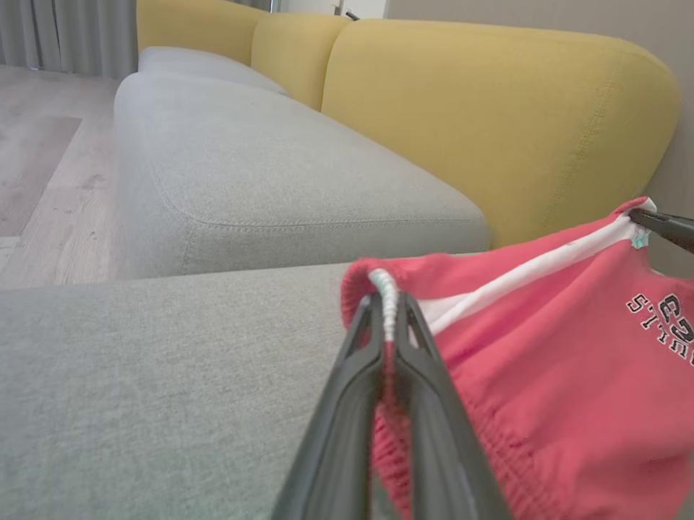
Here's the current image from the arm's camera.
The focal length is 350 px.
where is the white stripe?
The white stripe is on the red garment.
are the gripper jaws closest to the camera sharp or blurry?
Blurry toward the near end
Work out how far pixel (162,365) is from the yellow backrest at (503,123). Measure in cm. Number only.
72
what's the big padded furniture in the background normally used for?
It's a sofa, normally used for sitting or lounging on.
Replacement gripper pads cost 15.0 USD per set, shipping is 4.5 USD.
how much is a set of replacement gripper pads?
A set of replacement gripper pads costs 15.0 USD.
